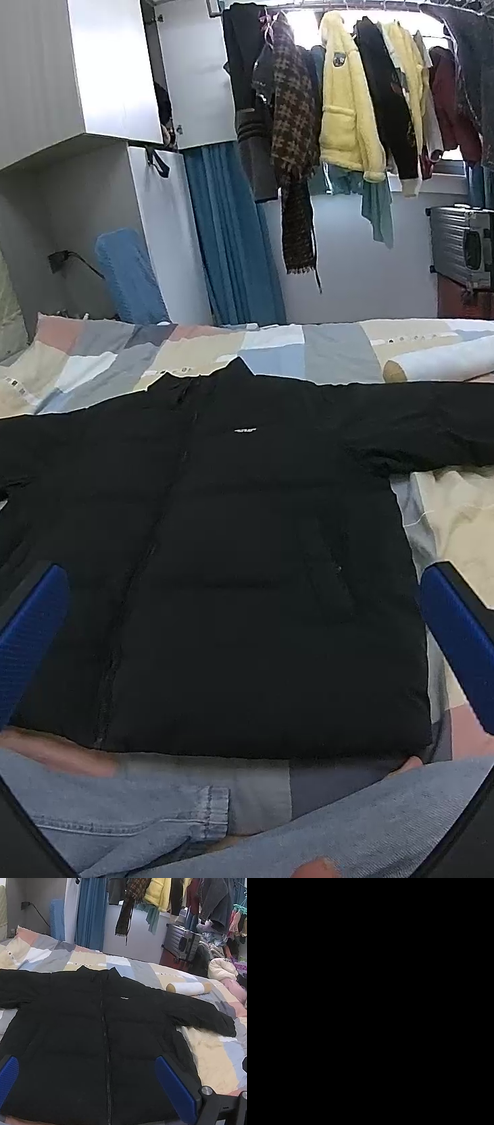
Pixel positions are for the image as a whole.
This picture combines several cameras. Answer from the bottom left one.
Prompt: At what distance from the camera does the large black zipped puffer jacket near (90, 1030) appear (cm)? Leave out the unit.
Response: 48.8

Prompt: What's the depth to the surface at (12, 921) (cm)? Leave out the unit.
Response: 112.3

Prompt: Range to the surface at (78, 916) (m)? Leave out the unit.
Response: 2.093

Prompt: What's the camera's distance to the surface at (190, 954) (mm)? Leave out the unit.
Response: 2077

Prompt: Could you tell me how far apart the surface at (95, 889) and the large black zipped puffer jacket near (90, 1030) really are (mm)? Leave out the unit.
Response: 2181

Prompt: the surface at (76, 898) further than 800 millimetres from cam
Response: yes

